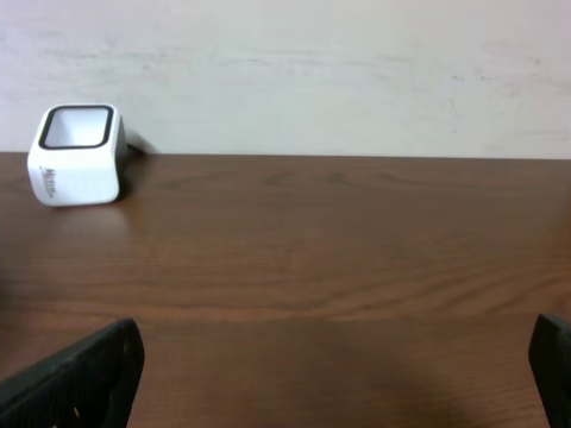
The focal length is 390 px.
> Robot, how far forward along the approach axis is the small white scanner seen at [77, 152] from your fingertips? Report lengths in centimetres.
33.9
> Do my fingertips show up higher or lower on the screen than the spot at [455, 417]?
higher
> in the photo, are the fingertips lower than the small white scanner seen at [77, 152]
yes
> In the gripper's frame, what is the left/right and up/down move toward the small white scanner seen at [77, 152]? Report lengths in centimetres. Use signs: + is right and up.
-28.1, -4.5
